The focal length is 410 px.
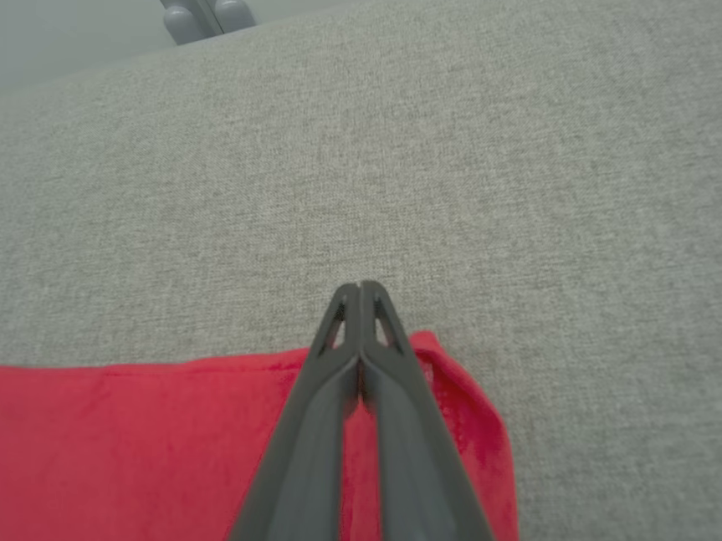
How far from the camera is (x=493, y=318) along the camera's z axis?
4.88 inches

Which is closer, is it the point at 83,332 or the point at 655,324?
the point at 655,324

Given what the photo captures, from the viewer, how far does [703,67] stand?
15.2 centimetres

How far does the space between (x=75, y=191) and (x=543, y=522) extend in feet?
0.697

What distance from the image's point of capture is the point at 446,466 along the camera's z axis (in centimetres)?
6.3

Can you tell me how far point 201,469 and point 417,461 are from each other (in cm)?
8.2

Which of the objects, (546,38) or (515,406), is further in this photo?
(546,38)

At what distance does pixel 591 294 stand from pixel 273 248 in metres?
0.102

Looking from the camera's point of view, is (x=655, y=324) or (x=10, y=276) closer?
(x=655, y=324)

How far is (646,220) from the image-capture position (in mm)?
130

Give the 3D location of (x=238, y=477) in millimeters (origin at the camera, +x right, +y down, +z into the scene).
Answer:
(-34, 58, 115)

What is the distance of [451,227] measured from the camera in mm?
139

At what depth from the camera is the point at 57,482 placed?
126 mm

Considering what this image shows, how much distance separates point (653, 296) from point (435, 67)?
120 mm

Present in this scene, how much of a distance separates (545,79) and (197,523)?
19.3 cm

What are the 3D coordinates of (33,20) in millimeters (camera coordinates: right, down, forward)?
(-411, -314, 481)

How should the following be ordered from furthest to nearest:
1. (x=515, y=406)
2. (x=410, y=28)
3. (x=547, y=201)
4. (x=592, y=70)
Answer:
(x=410, y=28)
(x=592, y=70)
(x=547, y=201)
(x=515, y=406)

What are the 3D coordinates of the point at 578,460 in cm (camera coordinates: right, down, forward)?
(5.5, 4.8, 10.6)

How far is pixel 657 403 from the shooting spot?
0.108 metres

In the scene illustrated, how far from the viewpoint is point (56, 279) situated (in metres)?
0.158

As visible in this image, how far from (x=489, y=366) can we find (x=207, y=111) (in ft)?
0.541

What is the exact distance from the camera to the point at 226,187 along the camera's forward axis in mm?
163

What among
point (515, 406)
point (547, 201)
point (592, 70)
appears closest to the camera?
point (515, 406)
